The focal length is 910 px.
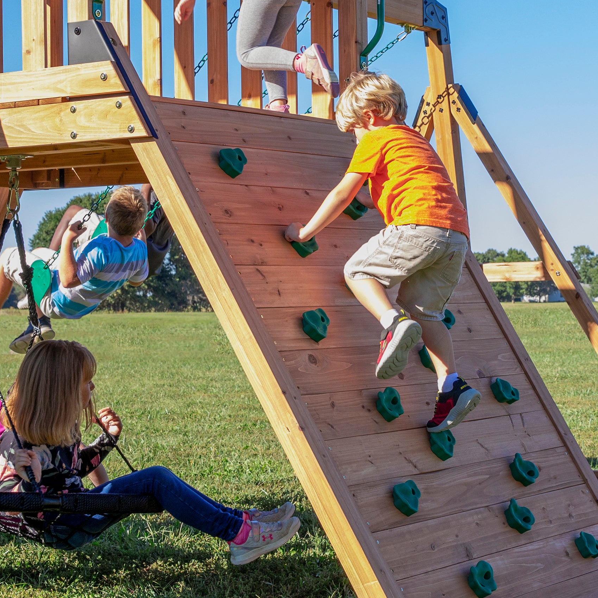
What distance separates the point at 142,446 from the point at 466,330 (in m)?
4.37

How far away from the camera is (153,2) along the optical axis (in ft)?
19.5

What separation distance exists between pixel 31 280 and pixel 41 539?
172 centimetres

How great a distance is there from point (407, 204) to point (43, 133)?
5.44 ft

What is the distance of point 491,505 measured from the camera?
4.10 m

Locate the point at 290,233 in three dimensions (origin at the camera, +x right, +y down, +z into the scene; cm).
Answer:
(-4, -31, 421)

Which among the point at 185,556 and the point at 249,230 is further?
the point at 185,556

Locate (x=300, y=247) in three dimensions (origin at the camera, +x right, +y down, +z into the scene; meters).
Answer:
(0.01, -0.24, 4.24)

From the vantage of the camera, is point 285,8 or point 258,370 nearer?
point 258,370

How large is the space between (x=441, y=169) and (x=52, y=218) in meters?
65.0

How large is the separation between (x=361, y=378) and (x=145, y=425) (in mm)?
5925

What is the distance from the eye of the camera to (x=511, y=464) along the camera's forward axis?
433cm

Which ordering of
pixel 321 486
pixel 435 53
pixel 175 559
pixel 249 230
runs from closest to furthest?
pixel 321 486 < pixel 249 230 < pixel 175 559 < pixel 435 53

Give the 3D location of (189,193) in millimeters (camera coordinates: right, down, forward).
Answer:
(-463, -446, 3822)

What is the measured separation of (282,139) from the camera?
4.65 m

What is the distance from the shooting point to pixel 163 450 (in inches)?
320

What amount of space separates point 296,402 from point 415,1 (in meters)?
3.95

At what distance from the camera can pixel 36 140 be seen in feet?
13.4

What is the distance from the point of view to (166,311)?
157 ft

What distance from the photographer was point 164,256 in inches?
270

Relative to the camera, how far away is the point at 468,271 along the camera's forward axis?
5.22 metres

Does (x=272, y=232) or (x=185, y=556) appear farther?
(x=185, y=556)

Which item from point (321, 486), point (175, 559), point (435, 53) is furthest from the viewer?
point (435, 53)
